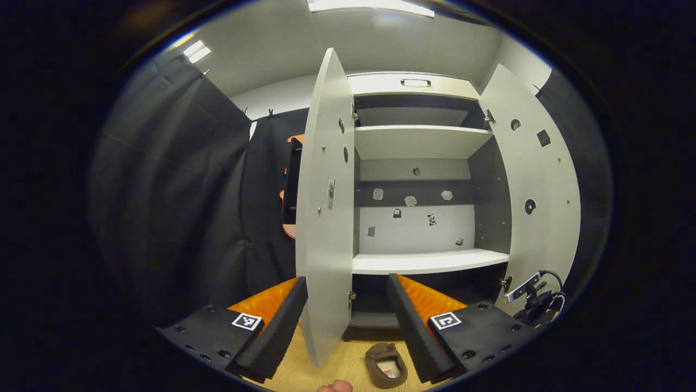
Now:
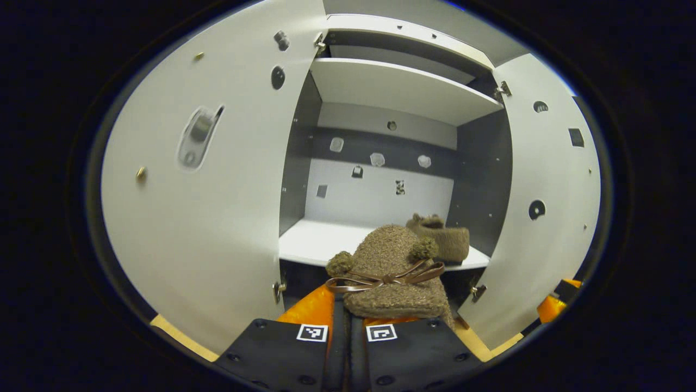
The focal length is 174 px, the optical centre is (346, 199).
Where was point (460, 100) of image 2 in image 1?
[462, 139]
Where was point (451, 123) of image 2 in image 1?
[461, 158]
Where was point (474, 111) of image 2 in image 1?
[475, 143]
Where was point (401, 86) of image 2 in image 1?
[416, 141]
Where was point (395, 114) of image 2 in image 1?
[417, 161]
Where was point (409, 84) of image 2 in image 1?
[421, 139]
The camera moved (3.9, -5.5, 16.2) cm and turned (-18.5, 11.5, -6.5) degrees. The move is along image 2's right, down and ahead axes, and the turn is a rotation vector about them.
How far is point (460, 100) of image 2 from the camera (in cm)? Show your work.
In image 1: (462, 139)
Lens distortion: too large to triangulate
Depth by eye ≈ 33.6 cm
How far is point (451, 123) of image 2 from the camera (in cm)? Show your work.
In image 1: (461, 158)
Lens distortion: too large to triangulate
Depth by eye ≈ 49.9 cm
